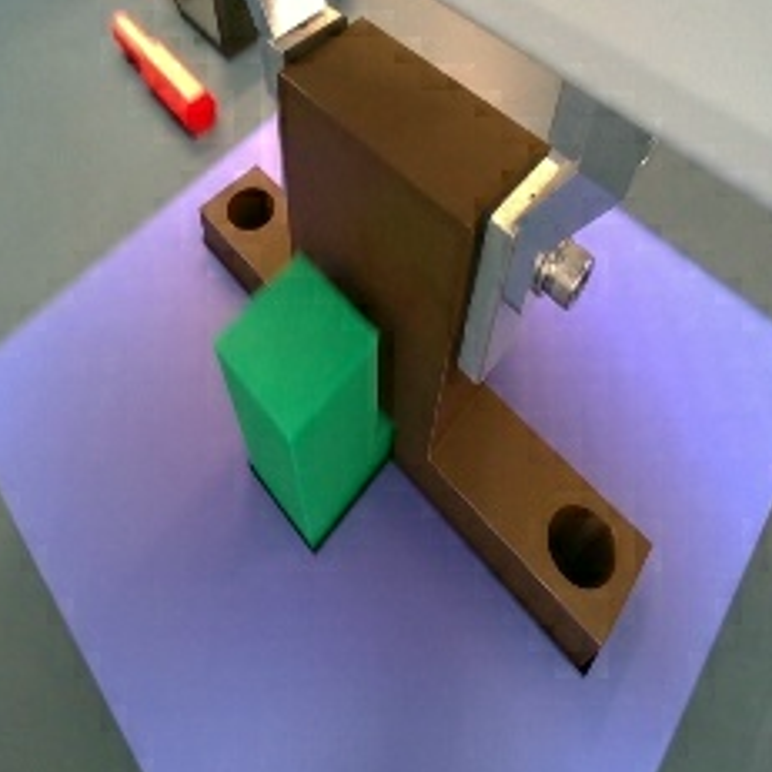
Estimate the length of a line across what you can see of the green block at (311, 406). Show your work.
Actual size ≈ 6.1 cm
Endpoints: (230, 325), (374, 469)
Size in pixels = √((374 - 230)² + (469 - 325)²) = 204 px
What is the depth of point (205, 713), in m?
0.14
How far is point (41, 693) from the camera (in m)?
0.20
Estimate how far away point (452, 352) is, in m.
0.14
